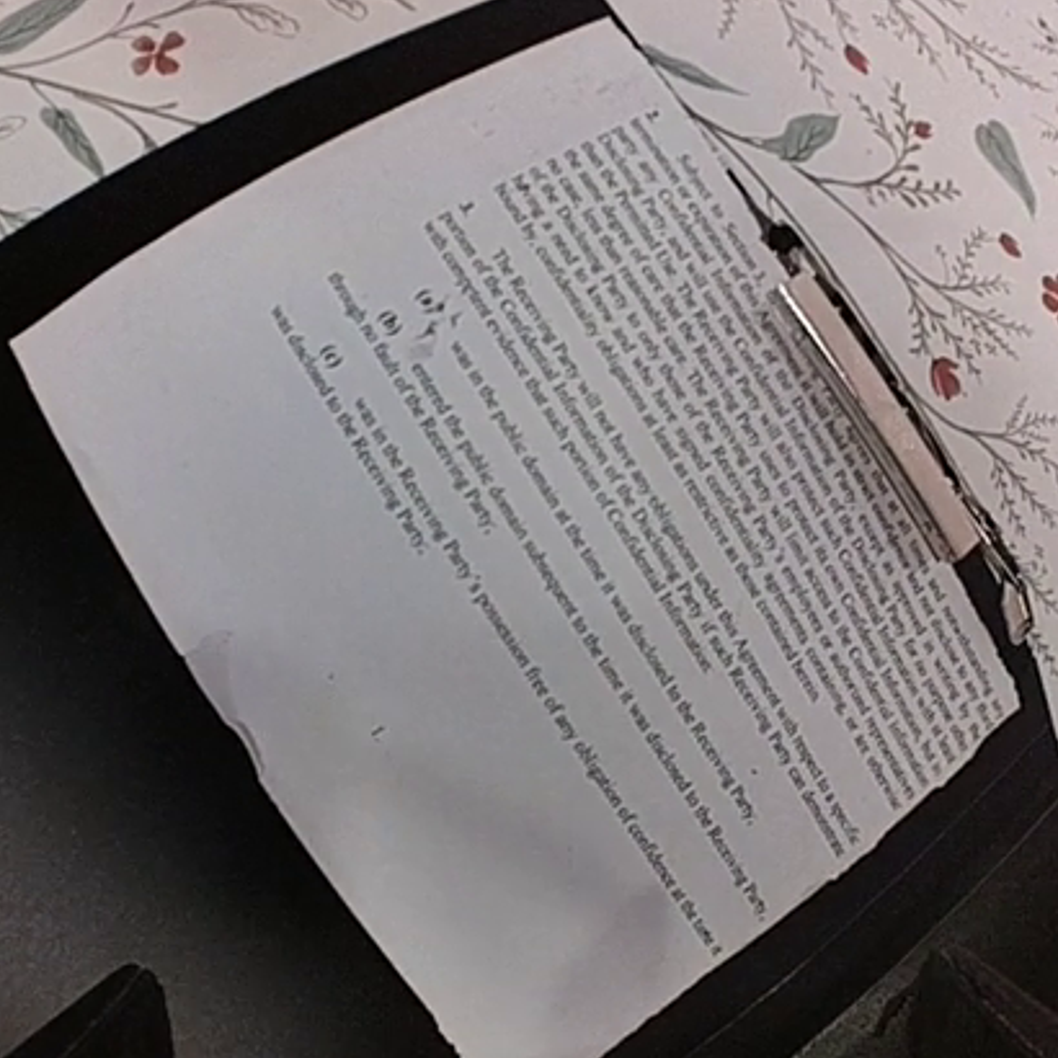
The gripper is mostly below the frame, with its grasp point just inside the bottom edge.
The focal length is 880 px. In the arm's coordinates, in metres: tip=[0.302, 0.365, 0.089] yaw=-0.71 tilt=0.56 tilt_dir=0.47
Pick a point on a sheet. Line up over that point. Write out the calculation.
Sheet: pixel (527, 548)
Where the gripper would land: (452, 866)
Offset right in the picture ≈ 0.016 m
Offset up in the picture ≈ 0.061 m
Picture right, in the arm's axes = (cos(yaw), sin(yaw)) = (cos(-0.71), sin(-0.71)) = (0.758, -0.652)
Picture up, in the arm's axes = (-sin(yaw), cos(yaw)) = (0.652, 0.758)
Move = offset right * picture right + offset up * picture up = 0.016 * (0.758, -0.652) + 0.061 * (0.652, 0.758) = (0.052, 0.036) m
New position = tip + move = (0.302, 0.365) + (0.052, 0.036) = (0.354, 0.401) m
Length of the move = sqrt(0.052^2 + 0.036^2) = 0.063 m
Lined up to begin with (within 0.02 m)? 0.063 >= 0.02, so no
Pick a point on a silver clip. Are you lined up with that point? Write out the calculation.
Silver clip: pixel (876, 419)
Where the gripper would land: (452, 866)
Offset right in the picture ≈ 0.086 m
Offset up in the picture ≈ 0.087 m
Picture right, in the arm's axes = (cos(yaw), sin(yaw)) = (cos(-0.71), sin(-0.71)) = (0.758, -0.652)
Picture up, in the arm's axes = (-sin(yaw), cos(yaw)) = (0.652, 0.758)
Move = offset right * picture right + offset up * picture up = 0.086 * (0.758, -0.652) + 0.087 * (0.652, 0.758) = (0.122, 0.010) m
New position = tip + move = (0.302, 0.365) + (0.122, 0.010) = (0.424, 0.375) m
Length of the move = sqrt(0.122^2 + 0.010^2) = 0.122 m
Lined up (within 0.02 m)? 0.122 >= 0.02, so no
